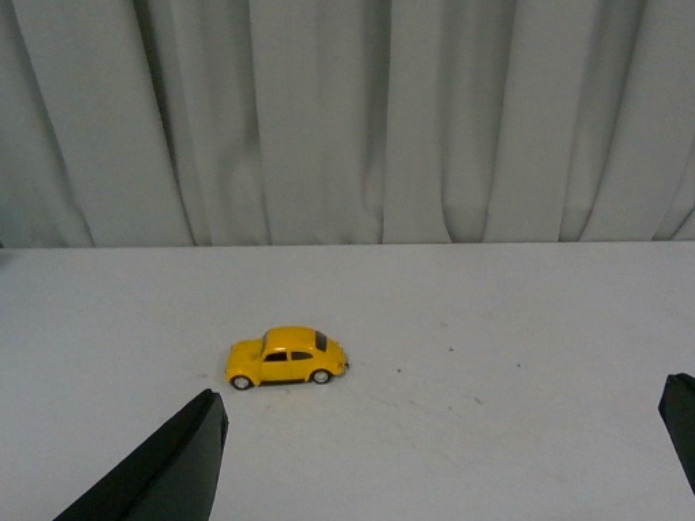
### Between the point at 436,302 and the point at 578,480, which is at greater depth?
the point at 436,302

### What's the range from the camera to the point at 602,182?
59.8 centimeters

### What depth does the camera see the point at 421,104 at?
55.4 centimeters

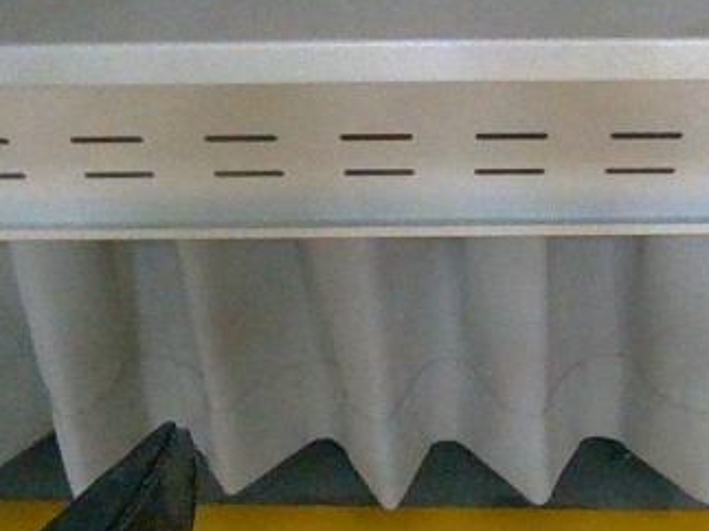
### Between the point at 102,378 and the point at 174,483, which is at greater depth?
the point at 102,378

### What's the range from the camera to the point at 657,367?
73.2 centimeters

### What depth does the camera see the point at 464,354 at?
77.7 centimeters

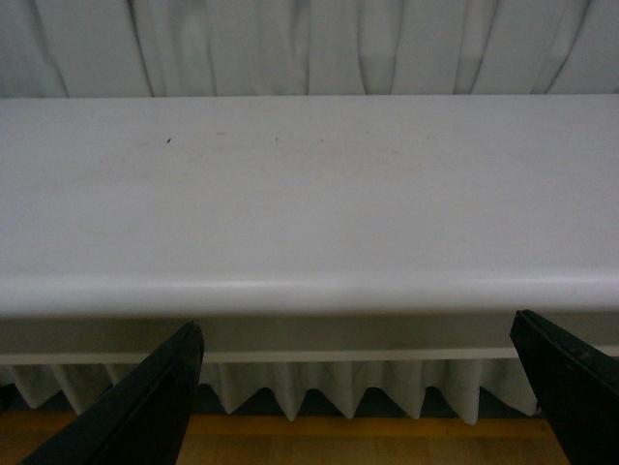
### Between the point at 397,77 and the point at 72,218, which is at greater depth?
the point at 397,77

### What's the range from the camera to the point at 210,306?
25.3 centimeters

### What depth does the camera see the point at 69,42 at?
53.9 centimeters

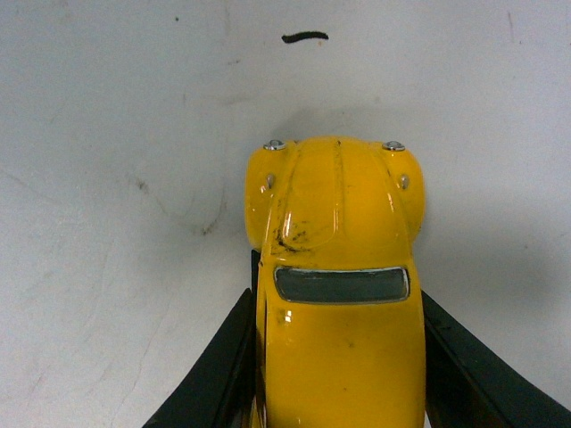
### What's the range from the camera to the point at 324,186?
8.3 centimeters

### What depth does the camera see the point at 484,32 at?
11.8 centimeters

